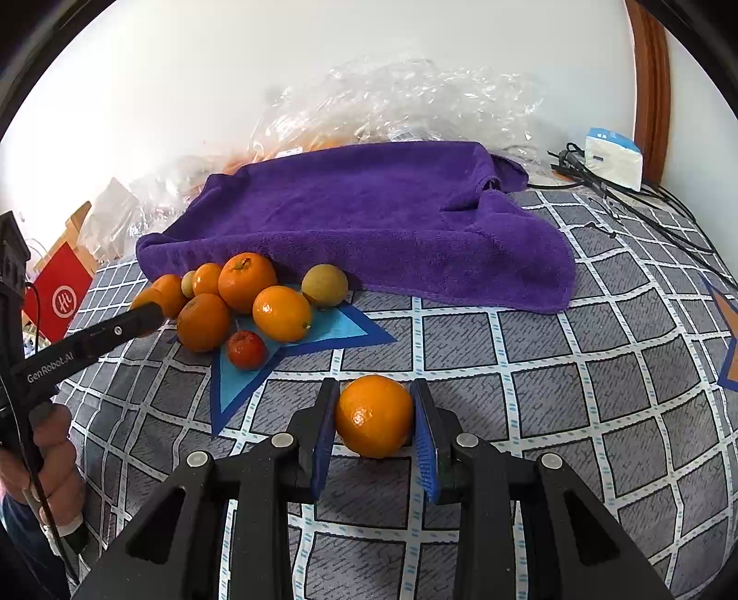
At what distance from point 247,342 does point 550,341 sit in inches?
6.51

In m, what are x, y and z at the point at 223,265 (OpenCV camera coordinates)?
(-0.120, -0.039, 0.201)

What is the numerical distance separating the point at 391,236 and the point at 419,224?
72mm

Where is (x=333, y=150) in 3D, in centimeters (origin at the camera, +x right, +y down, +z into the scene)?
(-5.1, -20.6, 31.3)

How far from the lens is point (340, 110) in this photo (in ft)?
1.162

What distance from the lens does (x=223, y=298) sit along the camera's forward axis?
0.171m

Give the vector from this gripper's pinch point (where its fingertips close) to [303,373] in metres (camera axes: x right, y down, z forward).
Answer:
(-0.039, -0.005, 0.019)

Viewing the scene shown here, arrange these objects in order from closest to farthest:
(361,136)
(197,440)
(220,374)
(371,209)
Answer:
(197,440) → (220,374) → (371,209) → (361,136)

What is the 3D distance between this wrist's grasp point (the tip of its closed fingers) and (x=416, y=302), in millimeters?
62

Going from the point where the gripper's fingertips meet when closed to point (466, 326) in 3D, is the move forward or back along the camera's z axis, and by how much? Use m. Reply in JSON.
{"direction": "forward", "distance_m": 0.020}

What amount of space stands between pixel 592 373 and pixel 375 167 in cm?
30.2

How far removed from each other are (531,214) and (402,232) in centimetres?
8.6

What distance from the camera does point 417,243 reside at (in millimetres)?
148

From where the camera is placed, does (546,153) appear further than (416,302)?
Yes

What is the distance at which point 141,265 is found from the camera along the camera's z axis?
22.8 centimetres

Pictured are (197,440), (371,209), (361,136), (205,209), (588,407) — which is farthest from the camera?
(361,136)

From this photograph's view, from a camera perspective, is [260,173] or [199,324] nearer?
[199,324]

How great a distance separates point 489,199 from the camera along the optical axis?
0.171m

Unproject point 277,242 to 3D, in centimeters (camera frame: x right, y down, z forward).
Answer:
(-6.3, -4.8, 17.6)

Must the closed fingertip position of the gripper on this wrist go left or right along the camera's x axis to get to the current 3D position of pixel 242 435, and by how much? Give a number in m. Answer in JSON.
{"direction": "left", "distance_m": 0.068}

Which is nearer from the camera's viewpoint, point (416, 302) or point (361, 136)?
point (416, 302)

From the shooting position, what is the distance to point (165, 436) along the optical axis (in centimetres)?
12.4

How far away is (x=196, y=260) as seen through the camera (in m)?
0.209

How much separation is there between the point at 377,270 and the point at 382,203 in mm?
112

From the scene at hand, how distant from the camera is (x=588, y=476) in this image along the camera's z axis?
0.080 m

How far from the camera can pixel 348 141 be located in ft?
1.177

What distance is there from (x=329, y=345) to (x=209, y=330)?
0.260ft
